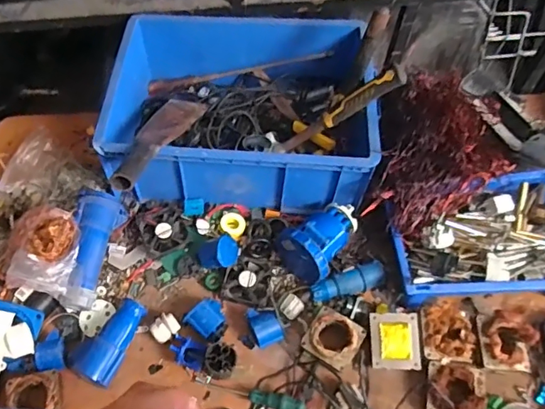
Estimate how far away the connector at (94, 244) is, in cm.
86.7
